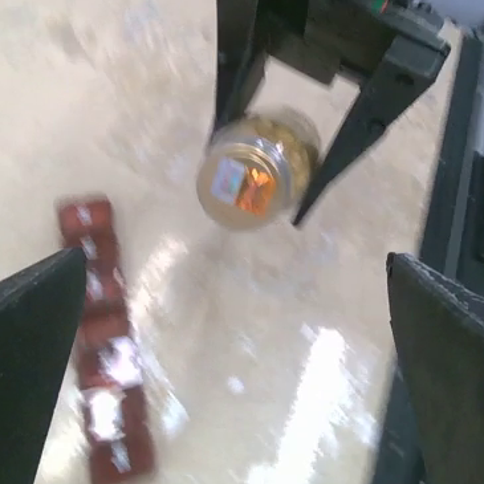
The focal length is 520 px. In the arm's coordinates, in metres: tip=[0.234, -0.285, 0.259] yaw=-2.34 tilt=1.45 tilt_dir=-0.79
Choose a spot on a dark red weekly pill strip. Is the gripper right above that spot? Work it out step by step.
Dark red weekly pill strip: pixel (109, 363)
Going straight down, the gripper lands at: (181, 424)
Offset right in the image ≈ -0.051 m
Offset up in the image ≈ 0.031 m
Image right, in the arm's axes = (cos(yaw), sin(yaw)) = (cos(-2.34), sin(-2.34)) = (-0.696, -0.718)
Image up, in the arm's axes = (-sin(yaw), cos(yaw)) = (0.718, -0.696)
Move = offset right · image right + offset up · image up = -0.051 · (-0.696, -0.718) + 0.031 · (0.718, -0.696) = (0.058, 0.015) m
New position = tip + move = (0.234, -0.285) + (0.058, 0.015) = (0.292, -0.270) m
Distance to move = √(0.058² + 0.015²) = 0.060 m
Lined up (within 0.02 m)? 0.060 ≥ 0.02, so no
